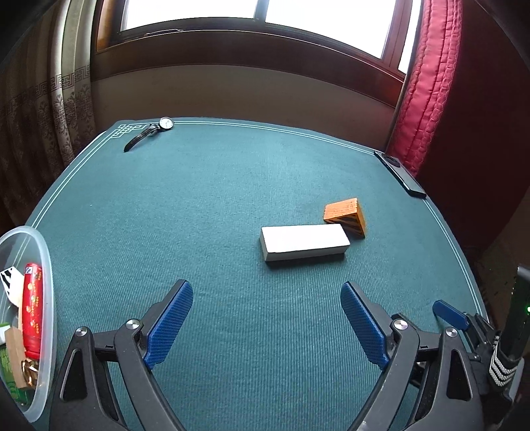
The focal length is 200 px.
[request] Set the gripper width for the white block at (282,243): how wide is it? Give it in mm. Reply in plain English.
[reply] The white block at (282,243) is roughly 32 mm across.
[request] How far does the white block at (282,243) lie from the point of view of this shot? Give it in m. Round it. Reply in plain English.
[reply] From the lens, the white block at (282,243) is about 0.19 m away.
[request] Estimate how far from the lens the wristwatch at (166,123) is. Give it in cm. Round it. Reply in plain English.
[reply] The wristwatch at (166,123) sits 34 cm from the camera.
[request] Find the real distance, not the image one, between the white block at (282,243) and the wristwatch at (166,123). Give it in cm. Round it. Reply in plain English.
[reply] The straight-line distance between the white block at (282,243) and the wristwatch at (166,123) is 34 cm.
